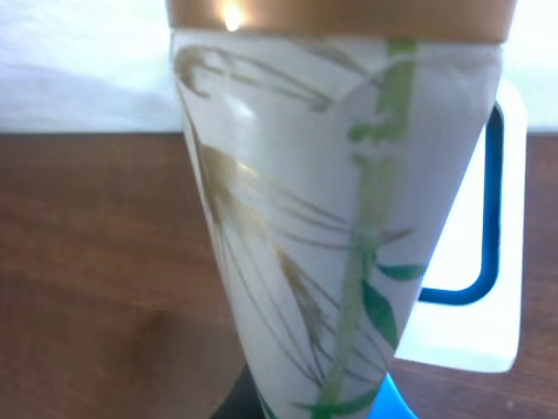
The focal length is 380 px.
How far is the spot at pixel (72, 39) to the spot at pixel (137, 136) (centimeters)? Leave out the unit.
11.2

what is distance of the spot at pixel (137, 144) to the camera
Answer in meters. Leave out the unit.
0.369

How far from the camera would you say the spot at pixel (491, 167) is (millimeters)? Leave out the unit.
144

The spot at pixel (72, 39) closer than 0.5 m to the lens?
yes

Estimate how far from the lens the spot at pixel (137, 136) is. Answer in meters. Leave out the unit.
0.374

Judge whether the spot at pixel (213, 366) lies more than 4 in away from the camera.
yes

